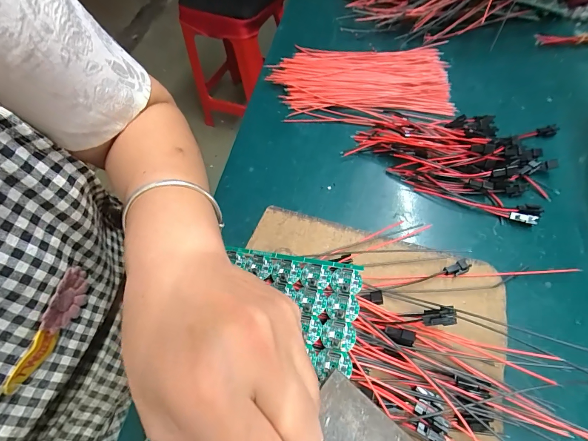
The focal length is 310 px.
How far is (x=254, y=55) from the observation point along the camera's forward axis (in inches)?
43.41

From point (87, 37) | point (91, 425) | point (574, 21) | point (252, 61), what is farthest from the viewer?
point (252, 61)

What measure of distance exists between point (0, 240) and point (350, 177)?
0.25 metres

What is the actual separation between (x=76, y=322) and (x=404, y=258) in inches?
9.34

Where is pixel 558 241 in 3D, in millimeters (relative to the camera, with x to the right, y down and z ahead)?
(210, 17, 245)

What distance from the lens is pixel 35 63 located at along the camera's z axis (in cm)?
18.3

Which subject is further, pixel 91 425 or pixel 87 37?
pixel 91 425

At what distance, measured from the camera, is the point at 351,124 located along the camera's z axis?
329mm

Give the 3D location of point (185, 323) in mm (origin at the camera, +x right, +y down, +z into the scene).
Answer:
(-42, 40, 119)

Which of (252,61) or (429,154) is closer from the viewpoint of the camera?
(429,154)

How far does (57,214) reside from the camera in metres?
0.18

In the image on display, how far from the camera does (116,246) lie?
259 mm

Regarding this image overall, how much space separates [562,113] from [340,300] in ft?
1.07

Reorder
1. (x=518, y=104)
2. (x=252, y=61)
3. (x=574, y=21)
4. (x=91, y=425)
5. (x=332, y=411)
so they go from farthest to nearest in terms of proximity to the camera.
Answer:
(x=252, y=61) → (x=574, y=21) → (x=518, y=104) → (x=91, y=425) → (x=332, y=411)

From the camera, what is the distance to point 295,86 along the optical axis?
357mm

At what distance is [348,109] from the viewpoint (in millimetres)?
338

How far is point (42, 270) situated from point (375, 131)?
0.944 ft

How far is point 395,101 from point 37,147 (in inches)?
12.47

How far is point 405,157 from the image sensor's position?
281 millimetres

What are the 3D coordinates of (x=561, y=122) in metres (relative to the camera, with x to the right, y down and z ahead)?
(0.283, -0.103, 0.327)

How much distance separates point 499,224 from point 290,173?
0.608ft

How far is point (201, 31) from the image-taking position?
120.3cm
